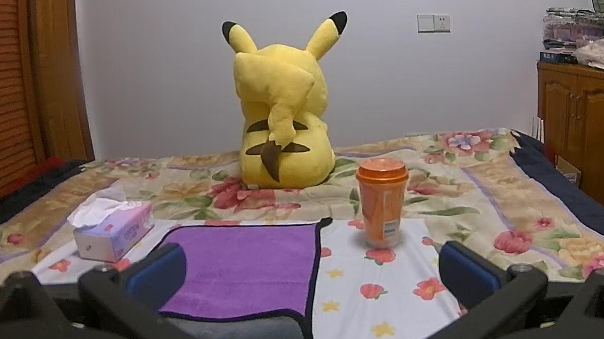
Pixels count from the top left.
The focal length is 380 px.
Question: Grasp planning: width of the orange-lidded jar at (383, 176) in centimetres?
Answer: Roughly 6.6 centimeters.

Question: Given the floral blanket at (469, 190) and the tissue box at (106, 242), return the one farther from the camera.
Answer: The floral blanket.

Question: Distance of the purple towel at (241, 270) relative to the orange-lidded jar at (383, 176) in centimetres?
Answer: Roughly 25.2 centimeters.

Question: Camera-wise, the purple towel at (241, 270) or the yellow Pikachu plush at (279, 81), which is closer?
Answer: The purple towel.

